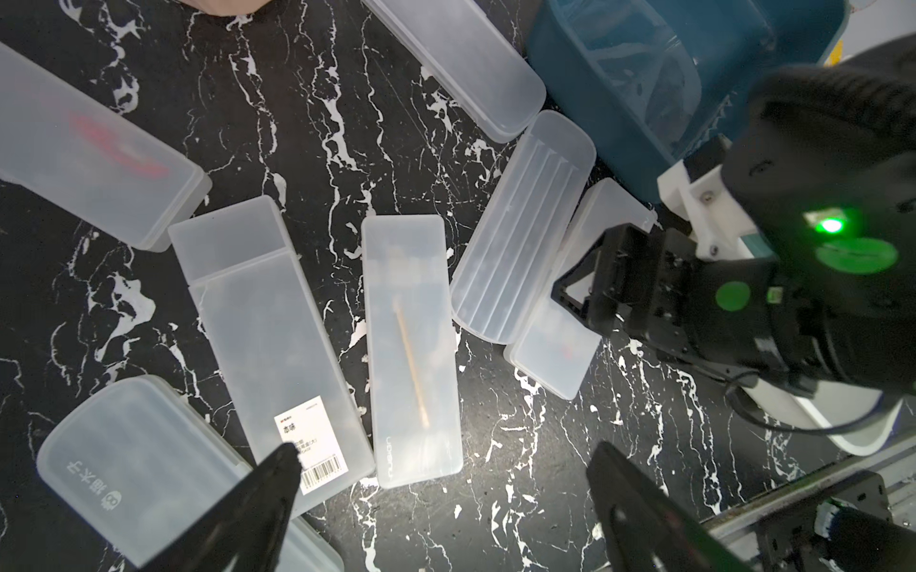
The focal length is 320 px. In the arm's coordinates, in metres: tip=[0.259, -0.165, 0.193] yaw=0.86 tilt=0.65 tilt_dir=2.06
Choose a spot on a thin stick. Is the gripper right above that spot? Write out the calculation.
Thin stick: at (411, 347)
Spot straight below the gripper: (393, 377)
Error right in the picture ≈ 0.014 m
Error up in the picture ≈ 0.021 m
Picture right, in the arm's axes = (cos(yaw), sin(yaw)) = (cos(0.86), sin(0.86)) = (0.652, 0.758)
Picture up, in the arm's axes = (-sin(yaw), cos(yaw)) = (-0.758, 0.652)
Move = error right * picture right + error up * picture up = 0.014 * (0.652, 0.758) + 0.021 * (-0.758, 0.652) = (-0.007, 0.024) m
Target = tip + move = (0.259, -0.165) + (-0.007, 0.024) = (0.252, -0.141) m
Length of the move = sqrt((-0.007)^2 + 0.024^2) = 0.025 m
Lined up (within 0.02 m)? 0.025 >= 0.02, so no
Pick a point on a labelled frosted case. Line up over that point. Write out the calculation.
Labelled frosted case: at (277, 347)
Spot straight below the gripper: (393, 377)
Error right in the picture ≈ -0.083 m
Error up in the picture ≈ 0.023 m
Picture right, in the arm's axes = (cos(yaw), sin(yaw)) = (cos(0.86), sin(0.86)) = (0.652, 0.758)
Picture up, in the arm's axes = (-sin(yaw), cos(yaw)) = (-0.758, 0.652)
Move = error right * picture right + error up * picture up = -0.083 * (0.652, 0.758) + 0.023 * (-0.758, 0.652) = (-0.072, -0.048) m
Target = tip + move = (0.259, -0.165) + (-0.072, -0.048) = (0.187, -0.213) m
Length of the move = sqrt((-0.072)^2 + (-0.048)^2) = 0.087 m
Lined up before the move (within 0.02 m)? 0.087 >= 0.02, so no
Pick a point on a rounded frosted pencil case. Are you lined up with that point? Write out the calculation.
Rounded frosted pencil case: at (139, 460)
Spot straight below the gripper: (393, 377)
Error right in the picture ≈ -0.165 m
Error up in the picture ≈ -0.044 m
Picture right, in the arm's axes = (cos(yaw), sin(yaw)) = (cos(0.86), sin(0.86)) = (0.652, 0.758)
Picture up, in the arm's axes = (-sin(yaw), cos(yaw)) = (-0.758, 0.652)
Move = error right * picture right + error up * picture up = -0.165 * (0.652, 0.758) + (-0.044) * (-0.758, 0.652) = (-0.074, -0.154) m
Target = tip + move = (0.259, -0.165) + (-0.074, -0.154) = (0.185, -0.319) m
Length of the move = sqrt((-0.074)^2 + (-0.154)^2) = 0.171 m
Lined up (within 0.02 m)? 0.171 >= 0.02, so no
